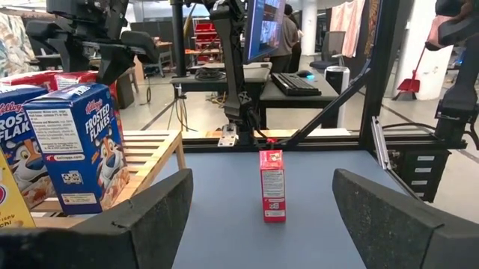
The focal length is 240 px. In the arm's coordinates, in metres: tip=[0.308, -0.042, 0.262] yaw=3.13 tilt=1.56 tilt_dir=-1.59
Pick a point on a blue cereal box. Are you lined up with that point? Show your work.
Blue cereal box: at (70, 114)
Spot straight below the gripper: below the image
Gap right in the image ≈ -0.155 m
Gap up in the image ≈ 0.102 m
Image right, in the arm's axes = (cos(yaw), sin(yaw)) = (cos(3.13), sin(3.13)) = (-1.000, 0.012)
Image up, in the arm's axes = (-sin(yaw), cos(yaw)) = (-0.012, -1.000)
Move = gap right × image right + gap up × image up = -0.155 × (-1.000, 0.012) + 0.102 × (-0.012, -1.000) = (0.154, -0.104) m
Target = tip + move = (0.308, -0.042) + (0.154, -0.104) = (0.462, -0.146) m
Length of the move = √(0.154² + (-0.104)²) = 0.186 m
Lined up (within 0.02 m)? 0.186 ≥ 0.02, so no
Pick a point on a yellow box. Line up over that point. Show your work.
Yellow box: at (16, 217)
Spot straight below the gripper: below the image
Gap right in the image ≈ -0.176 m
Gap up in the image ≈ 0.047 m
Image right, in the arm's axes = (cos(yaw), sin(yaw)) = (cos(3.13), sin(3.13)) = (-1.000, 0.012)
Image up, in the arm's axes = (-sin(yaw), cos(yaw)) = (-0.012, -1.000)
Move = gap right × image right + gap up × image up = -0.176 × (-1.000, 0.012) + 0.047 × (-0.012, -1.000) = (0.175, -0.049) m
Target = tip + move = (0.308, -0.042) + (0.175, -0.049) = (0.483, -0.091) m
Length of the move = √(0.175² + (-0.049)²) = 0.182 m
Already lined up (within 0.02 m)? 0.182 ≥ 0.02, so no
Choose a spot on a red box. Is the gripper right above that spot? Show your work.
Red box: at (272, 164)
Spot straight below the gripper: below the image
Gap right in the image ≈ 0.040 m
Gap up in the image ≈ 0.277 m
Image right, in the arm's axes = (cos(yaw), sin(yaw)) = (cos(3.13), sin(3.13)) = (-1.000, 0.012)
Image up, in the arm's axes = (-sin(yaw), cos(yaw)) = (-0.012, -1.000)
Move = gap right × image right + gap up × image up = 0.040 × (-1.000, 0.012) + 0.277 × (-0.012, -1.000) = (-0.043, -0.277) m
Target = tip + move = (0.308, -0.042) + (-0.043, -0.277) = (0.265, -0.319) m
Length of the move = √((-0.043)² + (-0.277)²) = 0.280 m
Lined up (within 0.02 m)? 0.280 ≥ 0.02, so no
